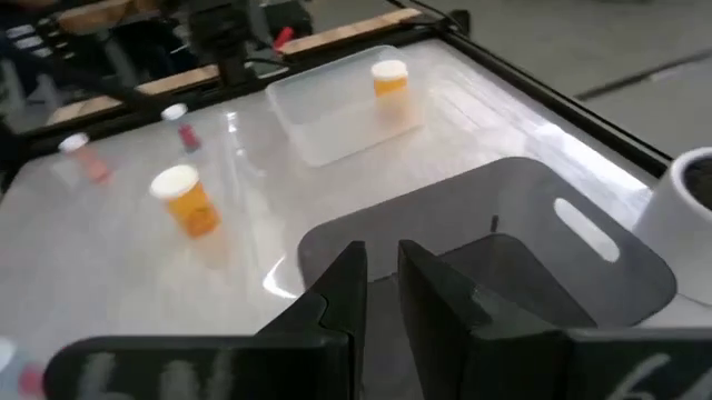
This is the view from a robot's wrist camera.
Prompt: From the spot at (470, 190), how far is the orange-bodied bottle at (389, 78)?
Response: about 207 mm

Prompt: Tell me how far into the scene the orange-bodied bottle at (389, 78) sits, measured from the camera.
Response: about 431 mm

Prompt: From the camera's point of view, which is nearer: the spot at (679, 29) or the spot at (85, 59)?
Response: the spot at (85, 59)

